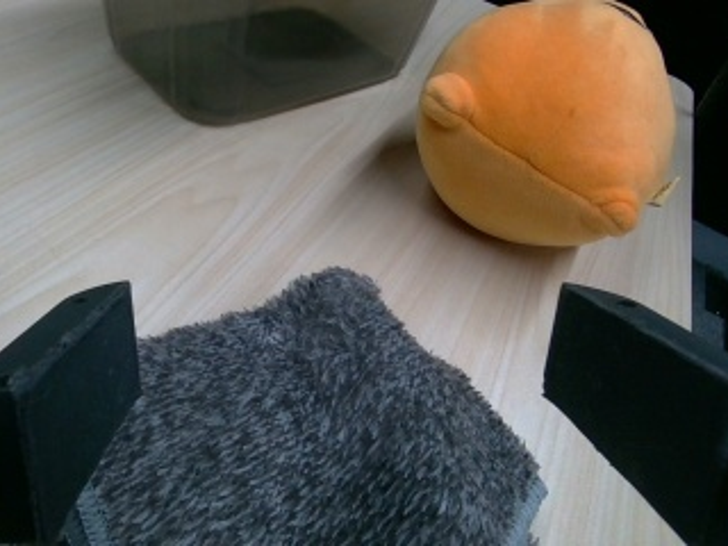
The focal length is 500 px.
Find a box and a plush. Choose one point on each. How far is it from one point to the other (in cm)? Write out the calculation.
Box: at (260, 53), depth: about 27.2 cm
Plush: at (544, 121), depth: about 20.7 cm
Offset across the image: about 13.7 cm
Depth offset = 27.2 - 20.7 = 6.5 cm
Distance = sqrt(offset across the image^2 + depth offset^2) = sqrt(13.7^2 + 6.5^2) = 15.2 cm
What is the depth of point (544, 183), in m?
0.21
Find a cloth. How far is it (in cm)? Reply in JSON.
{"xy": [317, 433], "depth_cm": 14.8}
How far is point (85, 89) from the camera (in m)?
0.30
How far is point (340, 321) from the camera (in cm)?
17.1
